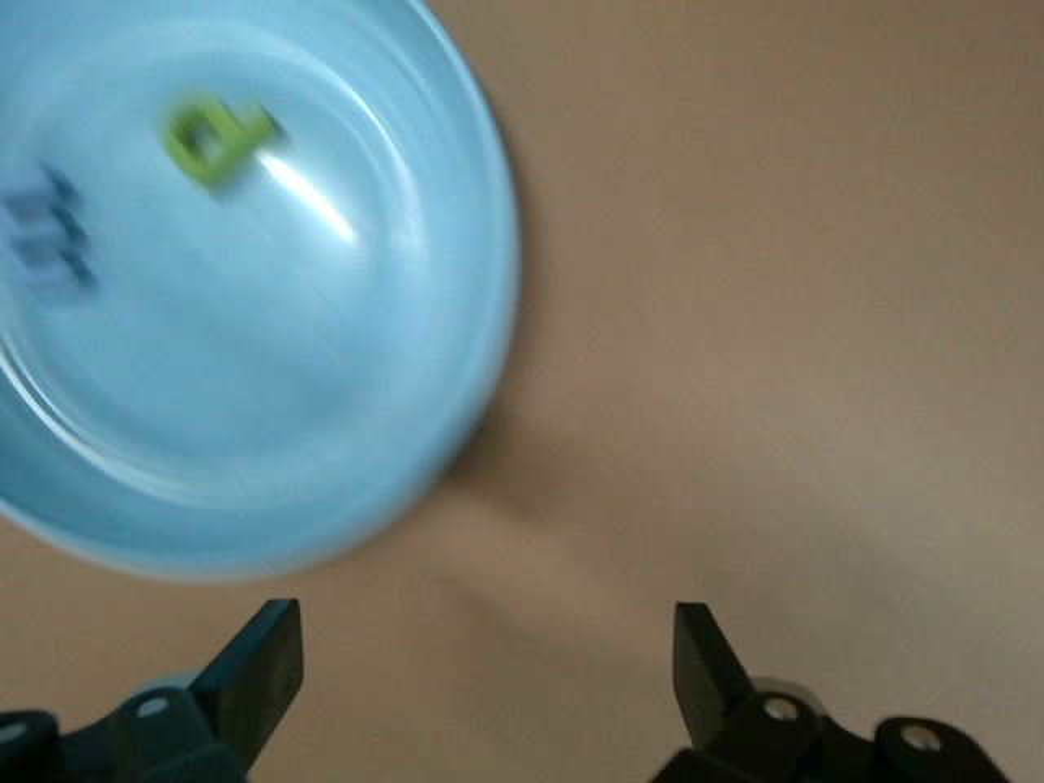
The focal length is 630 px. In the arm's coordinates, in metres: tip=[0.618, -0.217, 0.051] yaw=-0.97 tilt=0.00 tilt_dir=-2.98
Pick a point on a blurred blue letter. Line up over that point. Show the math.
Blurred blue letter: at (46, 232)
Spot straight below the gripper: (497, 564)
Error right in the image ≈ -0.141 m
Error up in the image ≈ 0.114 m
Image right, in the arm's axes = (cos(yaw), sin(yaw)) = (cos(-0.97), sin(-0.97)) = (0.565, -0.825)
Image up, in the arm's axes = (-sin(yaw), cos(yaw)) = (0.825, 0.565)
Move = error right · image right + error up · image up = -0.141 · (0.565, -0.825) + 0.114 · (0.825, 0.565) = (0.014, 0.181) m
Target = tip + move = (0.618, -0.217) + (0.014, 0.181) = (0.632, -0.036) m
Distance to move = √(0.014² + 0.181²) = 0.182 m
Lined up to begin with (within 0.02 m)? 0.182 ≥ 0.02, so no
